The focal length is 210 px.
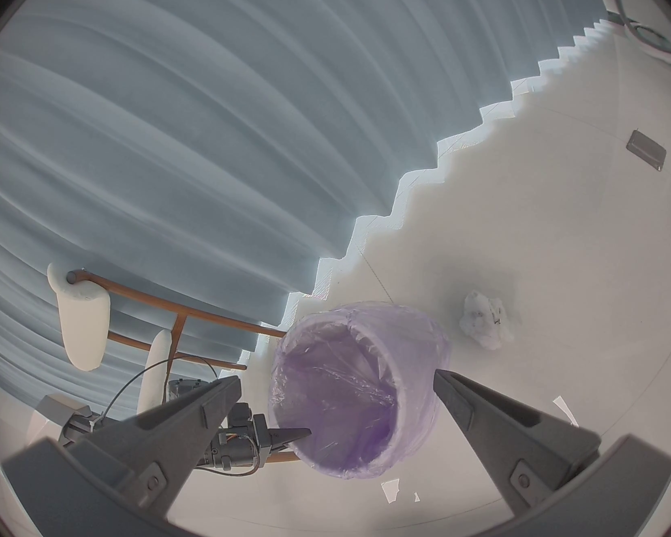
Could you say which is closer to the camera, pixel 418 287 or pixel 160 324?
pixel 418 287

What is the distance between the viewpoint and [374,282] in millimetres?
579

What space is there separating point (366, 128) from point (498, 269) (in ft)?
1.520

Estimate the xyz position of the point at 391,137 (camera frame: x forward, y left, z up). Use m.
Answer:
(0.514, -0.152, 0.358)

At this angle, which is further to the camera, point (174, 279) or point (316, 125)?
point (174, 279)

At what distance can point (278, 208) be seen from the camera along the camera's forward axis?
1.638 feet

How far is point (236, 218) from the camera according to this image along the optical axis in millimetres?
542

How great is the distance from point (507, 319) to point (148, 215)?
79.6 centimetres

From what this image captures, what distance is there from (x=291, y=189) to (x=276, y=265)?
0.230 meters

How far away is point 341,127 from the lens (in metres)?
0.441

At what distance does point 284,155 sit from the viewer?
0.495 m

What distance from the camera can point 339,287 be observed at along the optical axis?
0.667 metres

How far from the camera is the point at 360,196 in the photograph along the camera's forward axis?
1.942ft

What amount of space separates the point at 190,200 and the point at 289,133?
0.971ft

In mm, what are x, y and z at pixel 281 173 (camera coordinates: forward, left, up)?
(495, 137, 239)

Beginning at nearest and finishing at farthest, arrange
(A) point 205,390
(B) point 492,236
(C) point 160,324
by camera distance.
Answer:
(A) point 205,390 < (B) point 492,236 < (C) point 160,324

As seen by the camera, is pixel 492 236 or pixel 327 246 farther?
pixel 327 246

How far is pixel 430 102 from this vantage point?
44.8cm

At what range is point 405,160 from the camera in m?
0.572

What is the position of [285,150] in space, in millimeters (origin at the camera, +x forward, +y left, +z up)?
(487, 127, 298)

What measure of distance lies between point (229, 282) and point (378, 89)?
2.281ft

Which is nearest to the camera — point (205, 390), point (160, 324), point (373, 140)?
point (205, 390)

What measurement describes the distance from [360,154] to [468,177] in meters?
0.296
